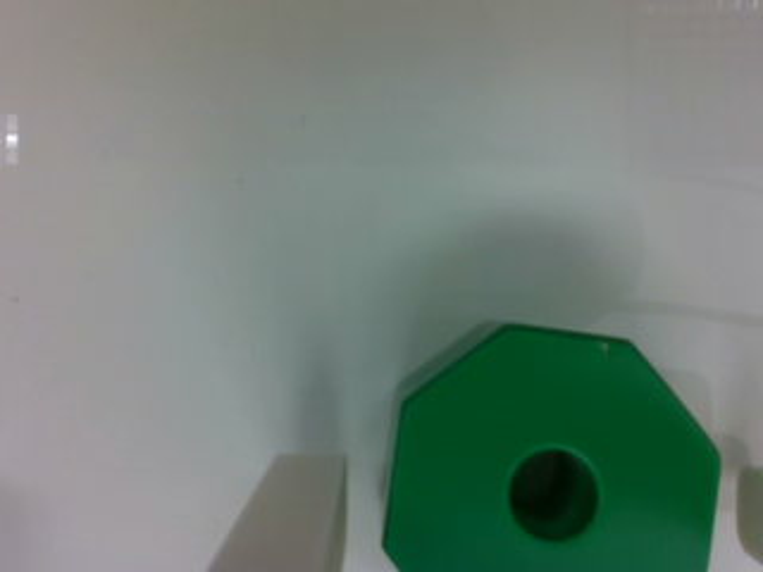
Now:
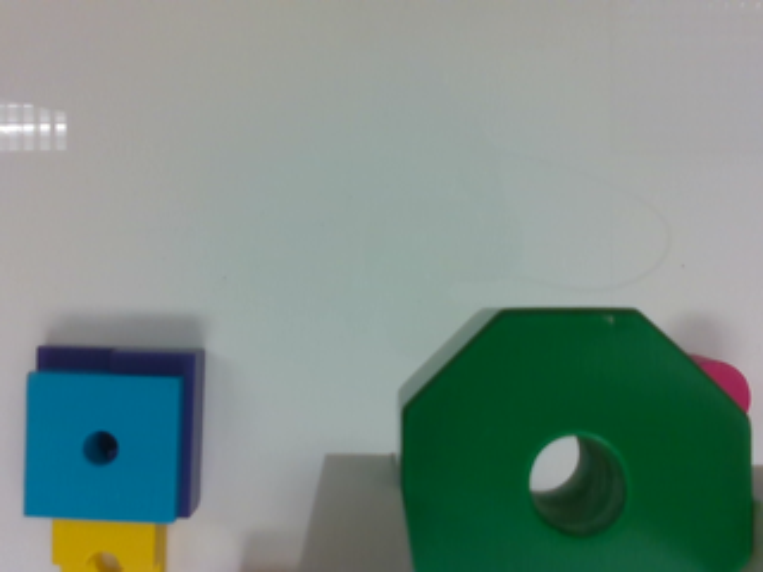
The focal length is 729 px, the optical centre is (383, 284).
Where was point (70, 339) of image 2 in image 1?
out of view
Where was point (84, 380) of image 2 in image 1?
out of view
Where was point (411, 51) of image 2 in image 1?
out of view
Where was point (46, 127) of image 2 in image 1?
out of view
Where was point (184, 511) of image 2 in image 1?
out of view
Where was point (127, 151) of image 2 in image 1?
out of view
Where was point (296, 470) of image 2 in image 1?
out of view
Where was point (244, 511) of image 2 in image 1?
out of view
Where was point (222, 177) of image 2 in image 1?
[15, 76]
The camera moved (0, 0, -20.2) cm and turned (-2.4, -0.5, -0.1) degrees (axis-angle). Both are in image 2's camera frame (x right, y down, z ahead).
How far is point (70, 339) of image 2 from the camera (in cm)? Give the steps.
In image 1: out of view, so can't triangulate
Depth ≈ 36.7 cm
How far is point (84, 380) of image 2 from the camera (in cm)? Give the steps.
In image 1: out of view, so can't triangulate
Depth ≈ 34.0 cm
